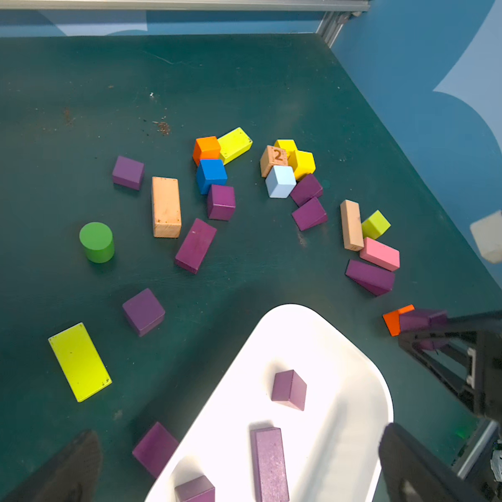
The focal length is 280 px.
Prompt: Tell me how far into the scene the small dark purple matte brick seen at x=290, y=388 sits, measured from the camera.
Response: 28.8 centimetres.

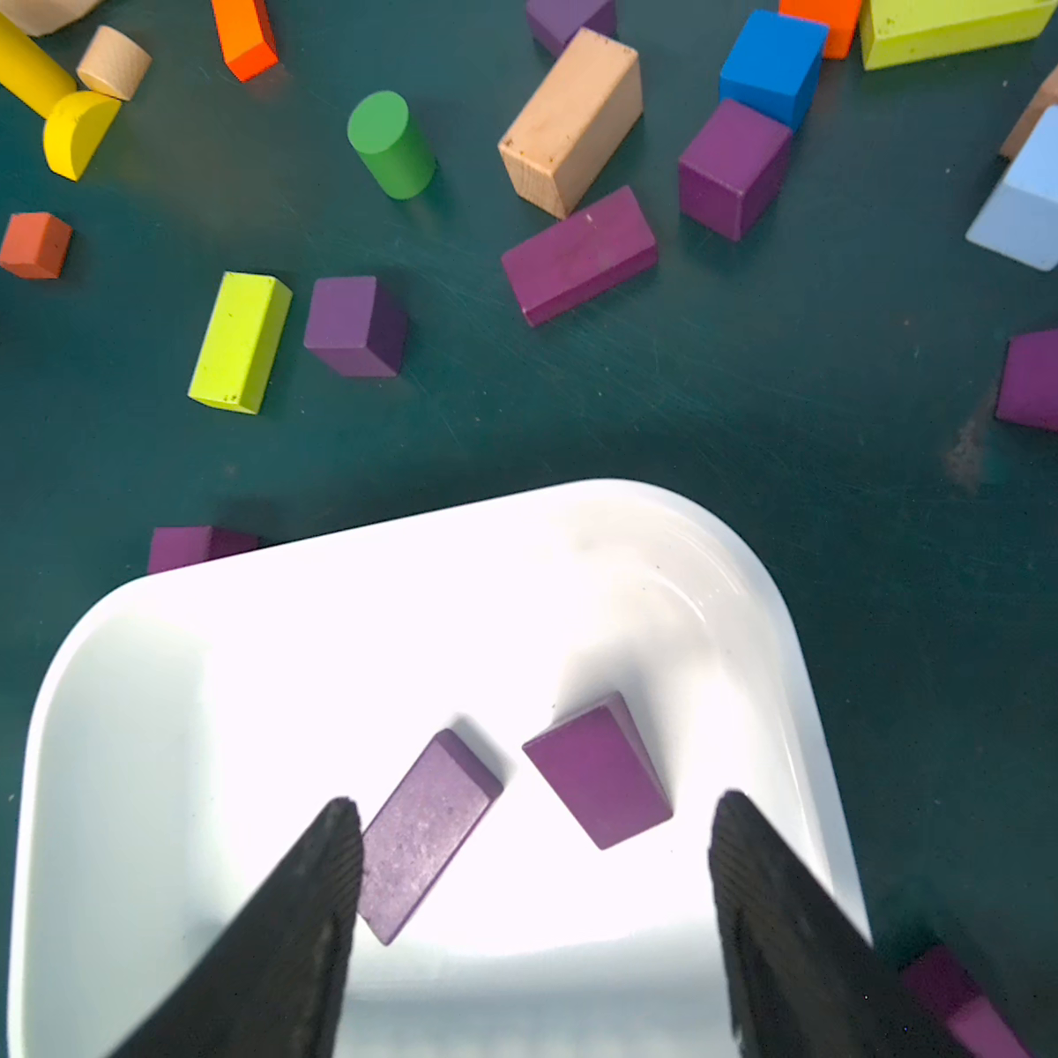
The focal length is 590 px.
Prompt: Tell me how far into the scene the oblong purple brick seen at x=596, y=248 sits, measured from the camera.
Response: 24.0 centimetres.

